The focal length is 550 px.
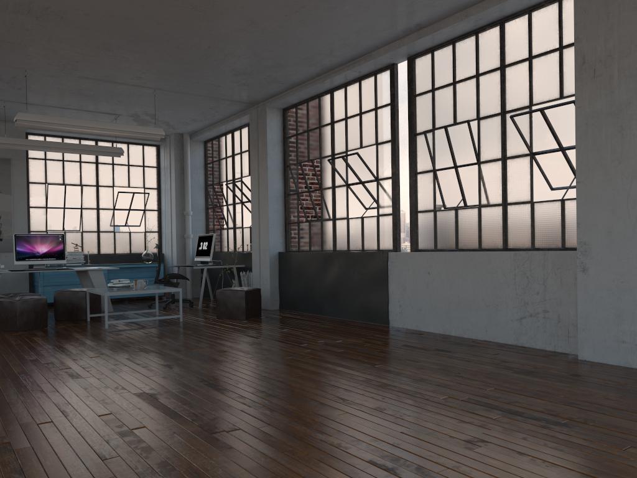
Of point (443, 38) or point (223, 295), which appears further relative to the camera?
point (223, 295)

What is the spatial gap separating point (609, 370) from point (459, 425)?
1.85 meters

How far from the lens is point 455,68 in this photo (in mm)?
5928

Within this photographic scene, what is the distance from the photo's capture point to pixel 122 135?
7.68 metres

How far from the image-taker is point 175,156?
10.9 meters

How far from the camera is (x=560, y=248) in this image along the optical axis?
16.2 ft

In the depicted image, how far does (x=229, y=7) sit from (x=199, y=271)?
6.68 m

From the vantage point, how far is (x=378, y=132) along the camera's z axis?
6.96 meters

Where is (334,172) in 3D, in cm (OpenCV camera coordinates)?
(22, -115, 772)

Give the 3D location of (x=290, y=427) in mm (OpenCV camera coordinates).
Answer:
(-147, 920, 2936)

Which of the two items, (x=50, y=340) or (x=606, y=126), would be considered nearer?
(x=606, y=126)

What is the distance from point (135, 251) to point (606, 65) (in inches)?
366

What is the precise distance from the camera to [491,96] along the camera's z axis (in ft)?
18.2

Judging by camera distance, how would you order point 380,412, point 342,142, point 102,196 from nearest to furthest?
1. point 380,412
2. point 342,142
3. point 102,196

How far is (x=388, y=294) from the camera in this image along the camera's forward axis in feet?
21.8

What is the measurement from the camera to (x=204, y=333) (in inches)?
250

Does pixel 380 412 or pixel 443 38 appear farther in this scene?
pixel 443 38

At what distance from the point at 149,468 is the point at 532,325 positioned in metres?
3.80

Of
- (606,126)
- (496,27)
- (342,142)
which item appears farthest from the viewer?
(342,142)

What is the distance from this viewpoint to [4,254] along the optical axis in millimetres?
9644

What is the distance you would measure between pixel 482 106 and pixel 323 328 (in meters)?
3.01

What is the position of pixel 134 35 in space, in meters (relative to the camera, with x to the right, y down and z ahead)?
(-1.96, -2.34, 5.89)

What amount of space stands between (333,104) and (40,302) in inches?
184
